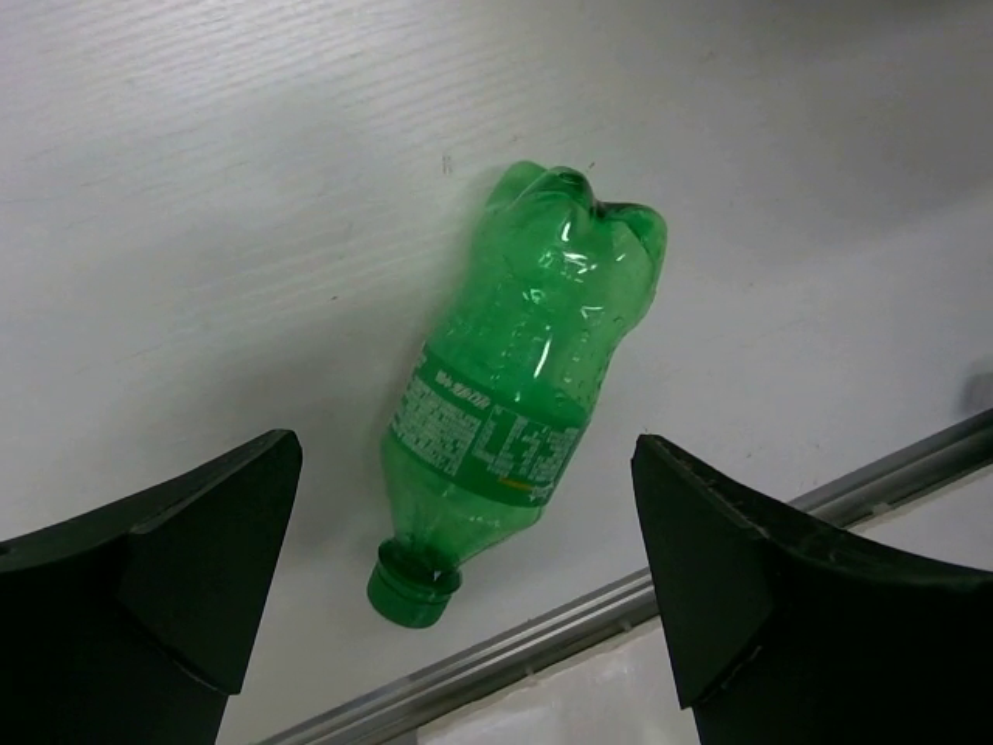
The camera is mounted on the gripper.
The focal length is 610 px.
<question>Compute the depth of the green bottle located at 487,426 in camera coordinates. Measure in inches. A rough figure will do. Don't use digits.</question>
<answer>seven inches</answer>
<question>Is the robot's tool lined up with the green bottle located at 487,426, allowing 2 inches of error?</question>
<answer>yes</answer>
